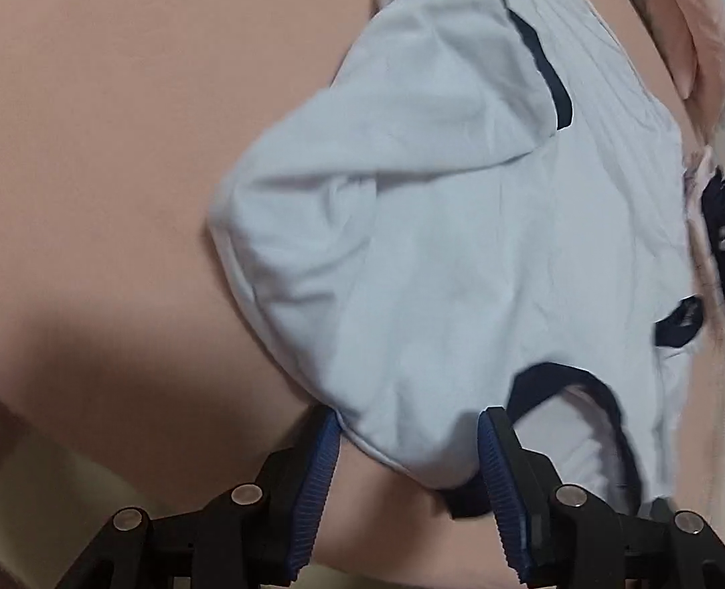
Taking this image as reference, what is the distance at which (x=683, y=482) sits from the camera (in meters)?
0.36

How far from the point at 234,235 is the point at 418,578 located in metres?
0.17

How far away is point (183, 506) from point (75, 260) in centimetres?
8.5

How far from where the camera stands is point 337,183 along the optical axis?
0.13 meters

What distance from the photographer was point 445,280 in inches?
6.39

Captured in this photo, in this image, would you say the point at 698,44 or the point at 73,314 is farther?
the point at 698,44

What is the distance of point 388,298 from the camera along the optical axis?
148 mm

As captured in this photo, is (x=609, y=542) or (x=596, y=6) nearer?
(x=609, y=542)

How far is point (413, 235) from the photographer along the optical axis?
6.23 inches

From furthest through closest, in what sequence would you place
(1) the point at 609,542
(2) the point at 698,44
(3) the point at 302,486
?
(2) the point at 698,44 → (3) the point at 302,486 → (1) the point at 609,542

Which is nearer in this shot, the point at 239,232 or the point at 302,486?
the point at 302,486

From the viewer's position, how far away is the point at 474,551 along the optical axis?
176 mm

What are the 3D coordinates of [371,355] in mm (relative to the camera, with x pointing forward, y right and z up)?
(140, 3, -21)

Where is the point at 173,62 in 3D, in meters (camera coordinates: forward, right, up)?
(0.123, -0.072, 0.084)

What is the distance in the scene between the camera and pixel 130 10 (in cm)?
11.2

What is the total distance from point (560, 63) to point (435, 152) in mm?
199

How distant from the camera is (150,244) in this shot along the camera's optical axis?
11.8cm

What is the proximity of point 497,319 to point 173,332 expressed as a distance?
0.417 feet

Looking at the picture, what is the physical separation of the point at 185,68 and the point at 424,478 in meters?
0.18

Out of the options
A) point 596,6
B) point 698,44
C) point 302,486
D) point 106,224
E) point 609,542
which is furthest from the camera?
point 698,44

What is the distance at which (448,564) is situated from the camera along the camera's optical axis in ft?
0.55

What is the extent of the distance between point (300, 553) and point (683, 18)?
852mm

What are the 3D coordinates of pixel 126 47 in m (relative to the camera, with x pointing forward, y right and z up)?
(0.112, -0.089, 0.089)
